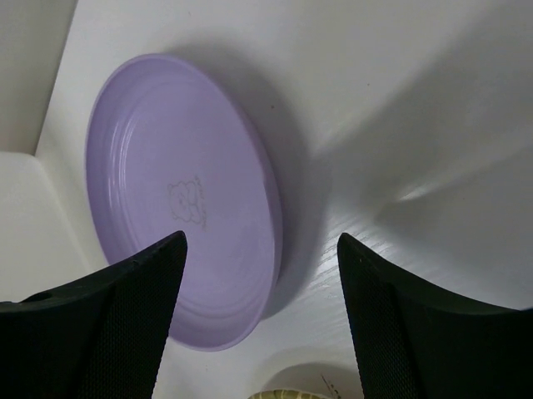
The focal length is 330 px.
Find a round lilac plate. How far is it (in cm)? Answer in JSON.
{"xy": [176, 161], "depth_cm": 24.1}
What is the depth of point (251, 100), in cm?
19.1
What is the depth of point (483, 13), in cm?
12.0
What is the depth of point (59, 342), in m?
0.063
